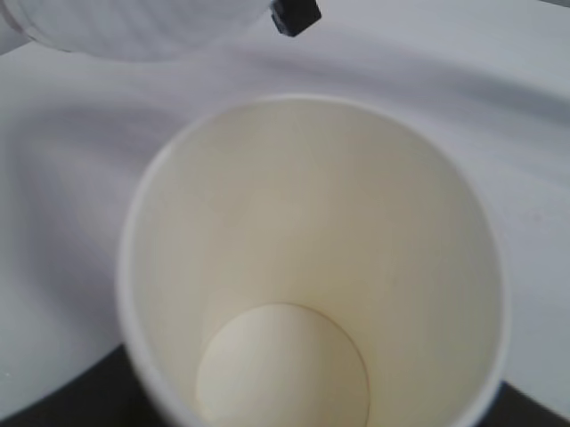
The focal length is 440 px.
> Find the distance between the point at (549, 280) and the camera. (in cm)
24.7 centimeters
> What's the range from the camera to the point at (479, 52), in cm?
44.8 centimeters
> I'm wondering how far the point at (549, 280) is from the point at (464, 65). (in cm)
25.0 centimeters
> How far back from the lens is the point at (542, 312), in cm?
23.2 centimeters
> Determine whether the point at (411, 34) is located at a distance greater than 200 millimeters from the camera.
yes
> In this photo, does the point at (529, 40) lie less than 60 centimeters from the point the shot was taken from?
yes
